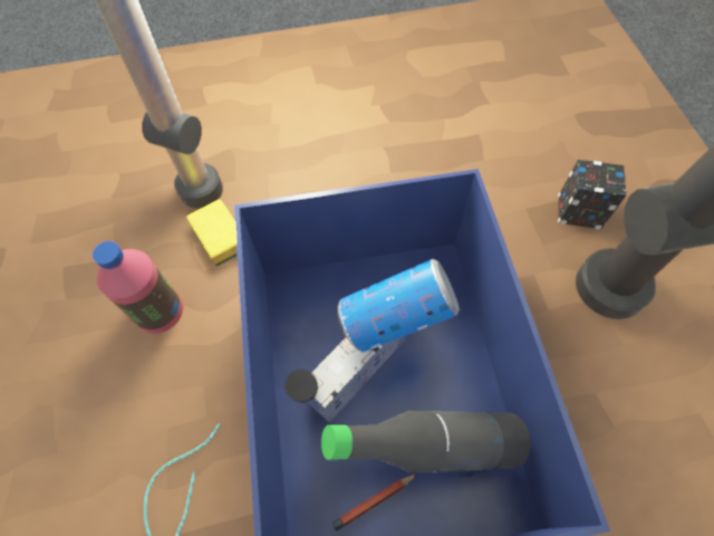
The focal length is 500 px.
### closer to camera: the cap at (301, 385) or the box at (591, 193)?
The cap

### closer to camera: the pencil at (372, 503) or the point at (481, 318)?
The pencil at (372, 503)

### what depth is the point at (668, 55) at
1.858 meters

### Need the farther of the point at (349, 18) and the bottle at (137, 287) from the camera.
The point at (349, 18)

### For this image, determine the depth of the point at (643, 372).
0.663 meters

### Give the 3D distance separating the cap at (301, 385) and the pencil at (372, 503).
0.166 meters

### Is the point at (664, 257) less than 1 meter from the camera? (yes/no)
Yes

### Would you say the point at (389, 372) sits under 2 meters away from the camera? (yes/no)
Yes

